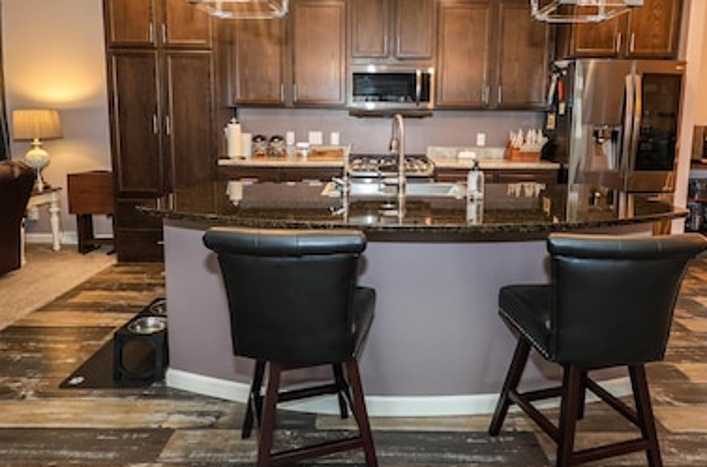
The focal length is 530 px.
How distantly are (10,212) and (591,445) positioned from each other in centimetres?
408

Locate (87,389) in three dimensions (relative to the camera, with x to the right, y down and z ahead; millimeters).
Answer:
(-1257, 727, 2637)

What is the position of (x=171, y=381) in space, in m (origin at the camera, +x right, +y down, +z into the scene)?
(-0.87, 0.70, 2.65)

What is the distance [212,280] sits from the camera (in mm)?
2395

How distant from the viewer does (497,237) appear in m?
2.22

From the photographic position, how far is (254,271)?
1643 mm

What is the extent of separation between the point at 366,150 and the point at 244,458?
3.51 metres

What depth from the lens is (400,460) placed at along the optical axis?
2109 millimetres

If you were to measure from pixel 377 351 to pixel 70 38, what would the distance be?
449cm

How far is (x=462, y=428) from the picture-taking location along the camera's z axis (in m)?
2.31

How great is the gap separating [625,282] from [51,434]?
2.27 meters

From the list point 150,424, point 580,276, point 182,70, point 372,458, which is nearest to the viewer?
point 580,276

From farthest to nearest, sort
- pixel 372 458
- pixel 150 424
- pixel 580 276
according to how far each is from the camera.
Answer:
1. pixel 150 424
2. pixel 372 458
3. pixel 580 276

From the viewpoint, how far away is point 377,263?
7.42ft

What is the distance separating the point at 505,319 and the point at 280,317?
0.87 meters

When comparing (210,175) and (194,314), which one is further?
(210,175)

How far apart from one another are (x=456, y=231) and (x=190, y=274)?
122 cm

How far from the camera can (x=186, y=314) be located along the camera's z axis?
2.53 m

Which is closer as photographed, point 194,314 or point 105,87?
point 194,314

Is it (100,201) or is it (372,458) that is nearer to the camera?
(372,458)

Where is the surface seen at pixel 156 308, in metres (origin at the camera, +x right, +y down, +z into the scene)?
(-1.07, 0.40, 3.00)

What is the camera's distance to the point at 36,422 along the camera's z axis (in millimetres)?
2372

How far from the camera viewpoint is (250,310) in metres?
1.71
